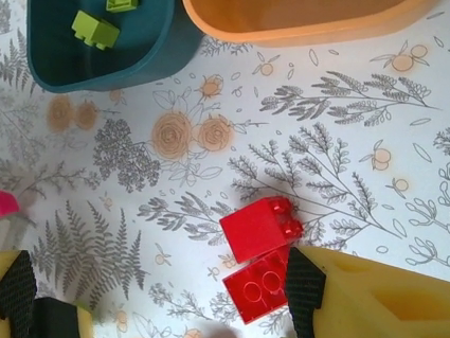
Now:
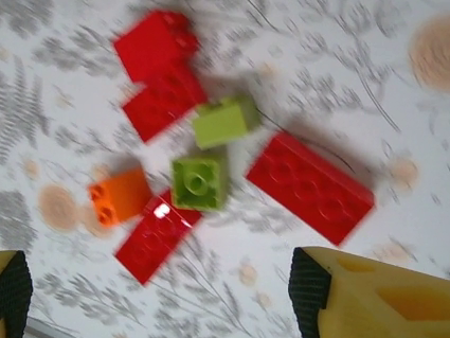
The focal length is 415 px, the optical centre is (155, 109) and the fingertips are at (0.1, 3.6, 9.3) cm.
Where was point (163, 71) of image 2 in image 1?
[267, 253]
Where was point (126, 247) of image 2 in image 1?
out of view
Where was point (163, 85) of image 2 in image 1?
[266, 266]
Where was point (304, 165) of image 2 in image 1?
out of view
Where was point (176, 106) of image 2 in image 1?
[278, 290]
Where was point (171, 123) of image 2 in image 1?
[272, 306]
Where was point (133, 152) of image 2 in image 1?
[230, 324]
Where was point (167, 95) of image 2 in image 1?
[270, 277]
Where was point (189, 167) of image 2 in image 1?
out of view
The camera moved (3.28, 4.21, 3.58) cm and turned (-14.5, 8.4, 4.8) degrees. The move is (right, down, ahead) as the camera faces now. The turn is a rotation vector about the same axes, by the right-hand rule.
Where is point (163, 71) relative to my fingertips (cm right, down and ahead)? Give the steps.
In image 1: (267, 253)
Lens distortion: small
Without the rotation = (267, 253) rotated by (14.5, -8.4, -4.8) degrees = (206, 134)
Disparity in y = 134 − 71 = 63 px
Pixels from centre = 134 − 109 = 25 px
Depth = (focal length × move down − pixels from centre × move ahead) ÷ disparity = (415 × 4.21 − 25 × 3.58) ÷ 63 = (1747.15 − 89.5) ÷ 63 = 1657.65 ÷ 63 = 26.3 cm
Right of the camera = (x − centre x) × depth ÷ focal length = (163 − 155) × 26.3 ÷ 415 = 0.5 cm
Down from the camera = (y − centre y) × depth ÷ focal length = (71 − 109) × 26.3 ÷ 415 = -2.4 cm
From the fingertips = (right, down, depth) − fingertips = (0.5, -2.4, 26.3) − (0.1, 3.6, 9.3) = (0.4, -6.0, 17.0) cm
Between the fingers? no
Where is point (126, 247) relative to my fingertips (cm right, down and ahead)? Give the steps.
In image 1: out of view, so can't triangulate
Depth ≈ 28.8 cm
Right of the camera = (x − centre x) × depth ÷ focal length = (126 − 155) × 28.8 ÷ 415 = -2.0 cm
Down from the camera = (y − centre y) × depth ÷ focal length = (247 − 109) × 28.8 ÷ 415 = 9.6 cm
From the fingertips = (right, down, depth) − fingertips = (-2.0, 9.6, 28.8) − (0.1, 3.6, 9.3) = (-2.1, 6.0, 19.5) cm
Between the fingers? no
